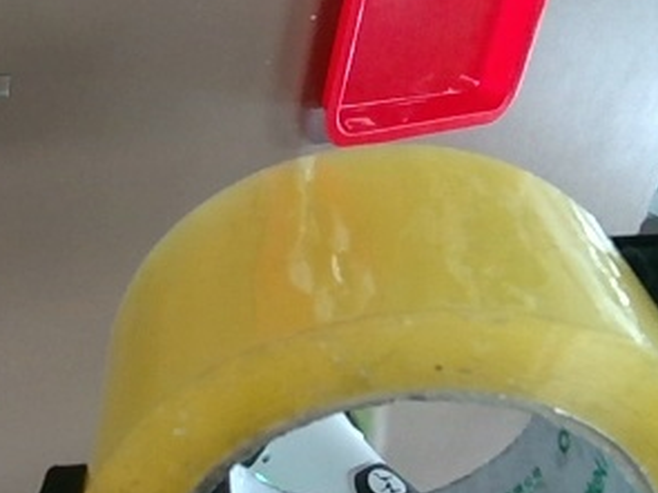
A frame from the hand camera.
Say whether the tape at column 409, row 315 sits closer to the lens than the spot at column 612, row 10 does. yes
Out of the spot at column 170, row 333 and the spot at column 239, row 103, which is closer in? the spot at column 170, row 333
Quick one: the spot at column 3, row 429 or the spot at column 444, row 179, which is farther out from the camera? the spot at column 3, row 429
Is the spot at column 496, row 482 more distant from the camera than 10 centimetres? yes
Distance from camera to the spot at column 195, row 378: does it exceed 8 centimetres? yes
